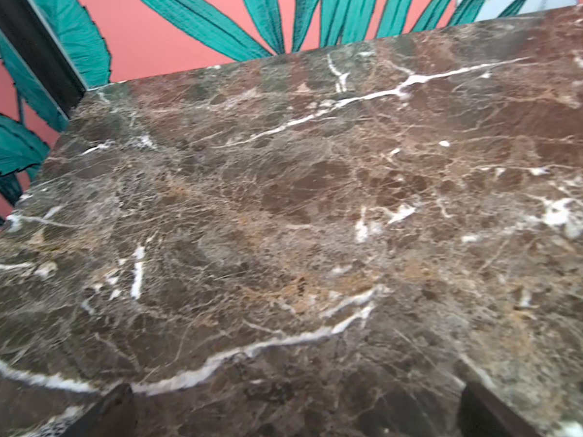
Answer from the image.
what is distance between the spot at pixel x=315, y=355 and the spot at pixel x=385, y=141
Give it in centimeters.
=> Roughly 16.1 cm in a straight line.
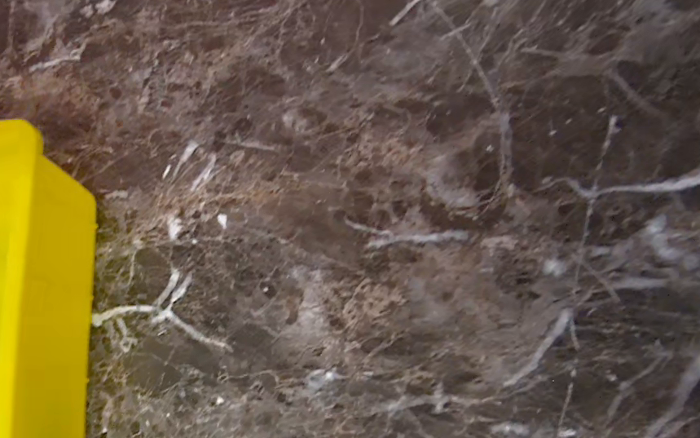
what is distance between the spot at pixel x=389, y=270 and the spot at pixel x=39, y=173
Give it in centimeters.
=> Roughly 18.1 cm in a straight line.
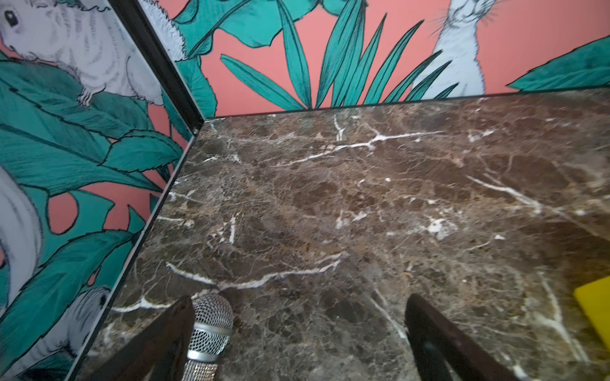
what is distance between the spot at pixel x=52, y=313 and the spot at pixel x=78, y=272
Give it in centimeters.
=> Roughly 4.5 cm in a straight line.
